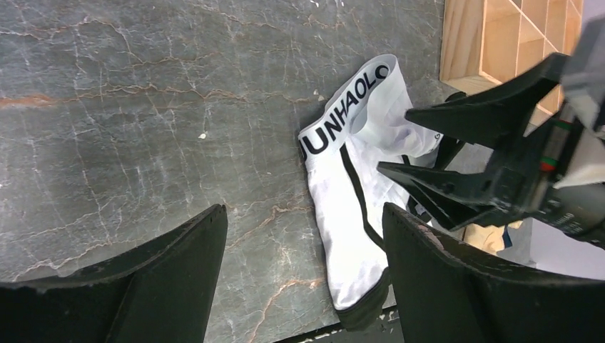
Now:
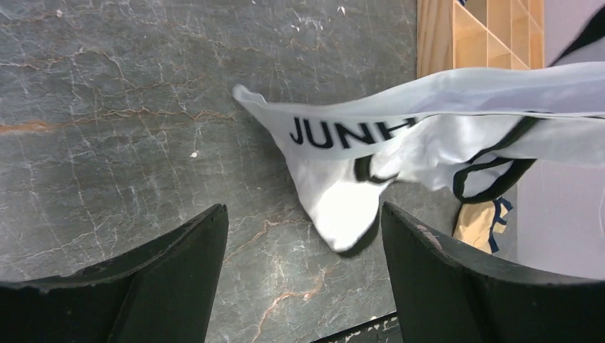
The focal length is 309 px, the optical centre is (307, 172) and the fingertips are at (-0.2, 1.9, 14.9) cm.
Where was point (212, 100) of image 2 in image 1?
[223, 78]
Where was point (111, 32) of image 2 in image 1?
[118, 1]
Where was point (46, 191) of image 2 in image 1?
[49, 168]
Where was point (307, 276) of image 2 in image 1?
[314, 264]
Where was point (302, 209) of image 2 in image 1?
[311, 198]
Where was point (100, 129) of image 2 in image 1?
[105, 106]
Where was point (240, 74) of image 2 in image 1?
[253, 52]
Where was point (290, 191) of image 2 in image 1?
[300, 177]
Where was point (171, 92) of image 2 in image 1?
[180, 69]
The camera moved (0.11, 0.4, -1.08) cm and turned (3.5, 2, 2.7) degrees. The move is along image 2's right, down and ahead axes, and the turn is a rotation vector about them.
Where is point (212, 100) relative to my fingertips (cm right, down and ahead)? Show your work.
Match in image 1: (223, 78)
Lens distortion: small
Without the rotation = (223, 78) rotated by (-3.5, -2, -2.7) degrees = (209, 102)
Disparity in x = 209 - 212 = -3 px, too small to triangulate
Estimated depth: about 22.6 cm
Right of the camera = (x - centre x) * depth / focal length = (212 - 307) * 22.6 / 309 = -6.9 cm
Down from the camera = (y - centre y) * depth / focal length = (100 - 172) * 22.6 / 309 = -5.3 cm
From the fingertips = (right, down, depth) - fingertips = (-6.9, -5.3, 22.6) - (-0.2, 1.9, 14.9) = (-6.7, -7.2, 7.7) cm
Would the fingertips close on that exact spot? no
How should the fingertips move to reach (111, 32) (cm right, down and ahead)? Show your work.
Match in image 1: (118, 1)
Lens distortion: small
Without the rotation = (118, 1) rotated by (-3.5, -2, -2.7) degrees = (102, 31)
Disparity in x = 102 - 111 = -9 px, too small to triangulate
Estimated depth: about 18.6 cm
Right of the camera = (x - centre x) * depth / focal length = (111 - 307) * 18.6 / 309 = -11.8 cm
Down from the camera = (y - centre y) * depth / focal length = (32 - 172) * 18.6 / 309 = -8.4 cm
From the fingertips = (right, down, depth) - fingertips = (-11.8, -8.4, 18.6) - (-0.2, 1.9, 14.9) = (-11.6, -10.3, 3.7) cm
Would the fingertips close on that exact spot? no
